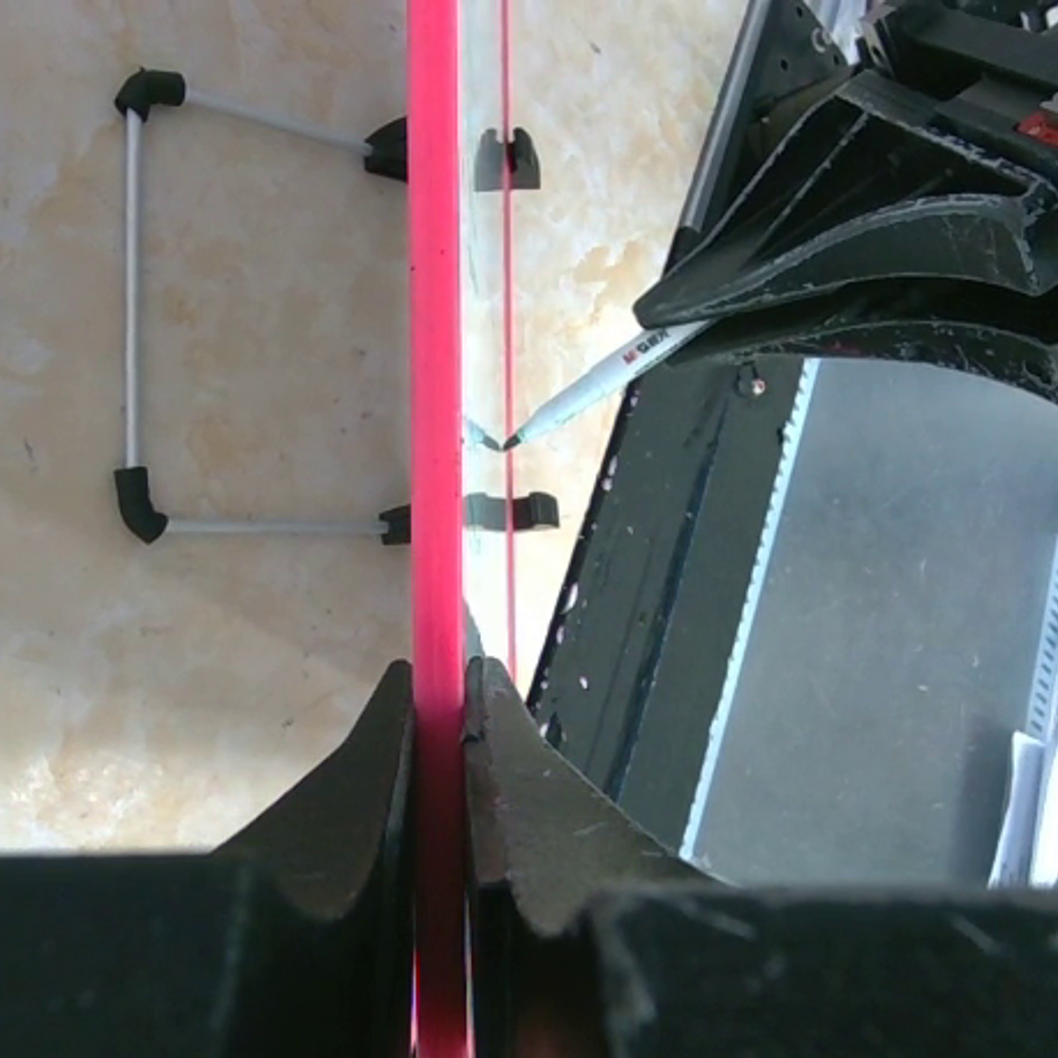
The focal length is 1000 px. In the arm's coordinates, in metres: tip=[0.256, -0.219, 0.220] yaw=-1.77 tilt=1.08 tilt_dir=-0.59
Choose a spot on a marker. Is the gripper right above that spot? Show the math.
Marker: pixel (657, 345)
Where the gripper would land: (69, 657)
Offset right in the picture ~ 0.131 m
Offset up in the picture ~ 0.093 m
Picture right, in the arm's axes = (cos(yaw), sin(yaw)) = (cos(-1.77), sin(-1.77)) = (-0.198, -0.980)
Picture up, in the arm's axes = (-sin(yaw), cos(yaw)) = (0.980, -0.198)
Move = offset right * picture right + offset up * picture up = 0.131 * (-0.198, -0.980) + 0.093 * (0.980, -0.198) = (0.065, -0.147) m
Goal = tip + move = (0.256, -0.219) + (0.065, -0.147) = (0.321, -0.366) m
Distance to move = sqrt(0.065**2 + (-0.147)**2) = 0.161 m
Lined up (within 0.02 m)? 0.161 >= 0.02, so no
